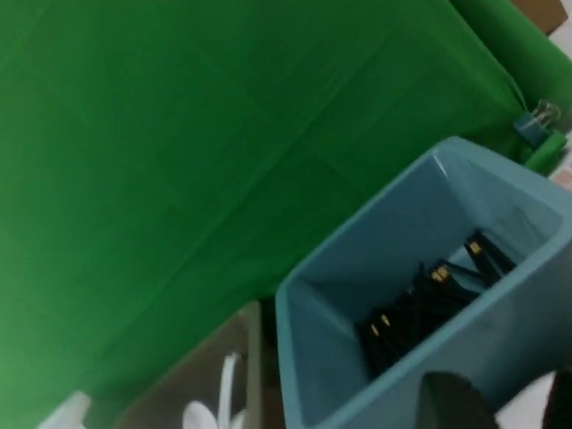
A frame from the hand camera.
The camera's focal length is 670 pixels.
<question>What depth does the camera see the spot at (400, 266) at in cm?</question>
<answer>I'd estimate 66.9 centimeters.</answer>
<question>110 centimeters: is the spot at (452, 182) farther than that from the camera?</question>
<answer>no</answer>
<question>Please tell me the depth of the spot at (126, 161) as seen from the camera. Report lengths in cm.</question>
<answer>I'd say 65.3 centimeters.</answer>
<question>What's the depth to the spot at (355, 425) in cm?</question>
<answer>Around 41.2 centimeters.</answer>
<question>Okay, the spot at (517, 227) versus the spot at (471, 416): which one's closer to the camera?</question>
<answer>The spot at (471, 416), I think.</answer>
<question>is the spot at (528, 372) closer than 19 centimeters to the camera</question>
<answer>no</answer>
<question>Next, the distance between the spot at (400, 266) and the spot at (517, 227). Report lengths in cm.</question>
<answer>Around 15.3 centimeters.</answer>
